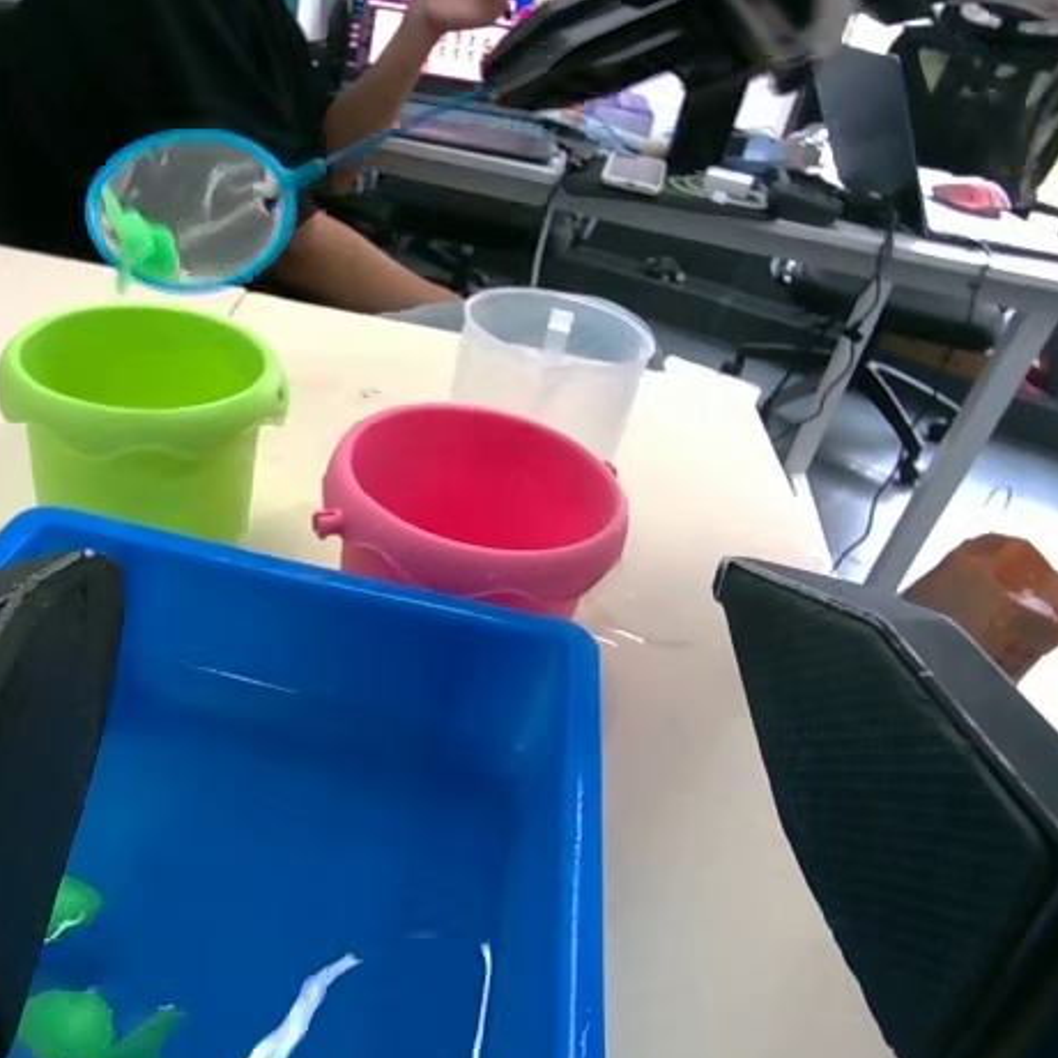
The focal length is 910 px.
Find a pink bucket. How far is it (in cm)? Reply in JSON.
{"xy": [449, 497], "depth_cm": 37.9}
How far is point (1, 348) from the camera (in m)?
0.529
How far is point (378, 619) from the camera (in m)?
0.283
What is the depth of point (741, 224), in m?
1.055
